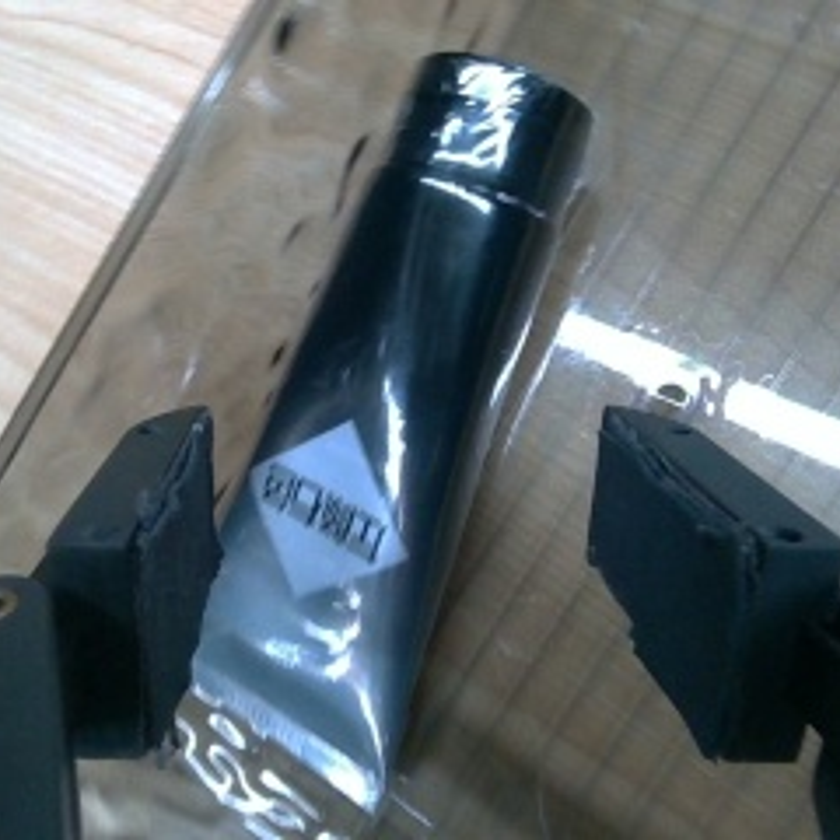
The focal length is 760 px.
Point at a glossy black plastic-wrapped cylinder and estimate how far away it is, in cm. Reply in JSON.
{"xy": [341, 530], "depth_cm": 15.1}
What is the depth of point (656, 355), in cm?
15.8
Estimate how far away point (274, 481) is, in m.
0.157
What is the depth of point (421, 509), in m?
0.146
